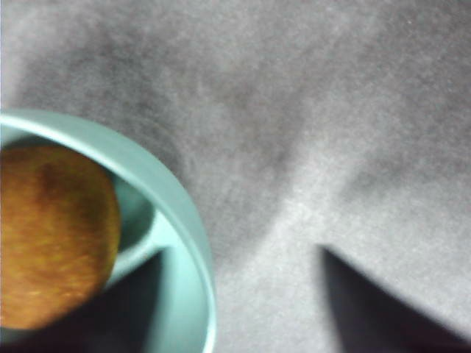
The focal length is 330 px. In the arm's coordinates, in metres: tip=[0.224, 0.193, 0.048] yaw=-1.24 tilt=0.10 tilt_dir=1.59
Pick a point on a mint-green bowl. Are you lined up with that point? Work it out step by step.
Mint-green bowl: at (179, 332)
Where the gripper would land: (249, 221)
Offset right in the image: about -0.022 m
Offset up in the image: about -0.026 m
Image right, in the arm's axes = (cos(yaw), sin(yaw)) = (cos(-1.24), sin(-1.24)) = (0.325, -0.946)
Image up, in the arm's axes = (-sin(yaw), cos(yaw)) = (0.946, 0.325)
Move = offset right * image right + offset up * image up = -0.022 * (0.325, -0.946) + (-0.026) * (0.946, 0.325) = (-0.032, 0.012) m
Goal = tip + move = (0.224, 0.193) + (-0.032, 0.012) = (0.192, 0.205) m
Distance to move = sqrt((-0.032)^2 + 0.012^2) = 0.034 m
Lined up (within 0.02 m)? 0.034 >= 0.02, so no
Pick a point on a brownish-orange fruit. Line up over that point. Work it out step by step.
Brownish-orange fruit: at (59, 209)
Where the gripper would land: (249, 221)
Offset right in the image: about -0.058 m
Offset up in the image: about 0.023 m
Image right, in the arm's axes = (cos(yaw), sin(yaw)) = (cos(-1.24), sin(-1.24)) = (0.325, -0.946)
Image up, in the arm's axes = (-sin(yaw), cos(yaw)) = (0.946, 0.325)
Move = offset right * image right + offset up * image up = -0.058 * (0.325, -0.946) + 0.023 * (0.946, 0.325) = (0.003, 0.062) m
Goal = tip + move = (0.224, 0.193) + (0.003, 0.062) = (0.227, 0.255) m
Distance to move = sqrt(0.003^2 + 0.062^2) = 0.062 m
Lined up before moving (within 0.02 m)? 0.062 >= 0.02, so no
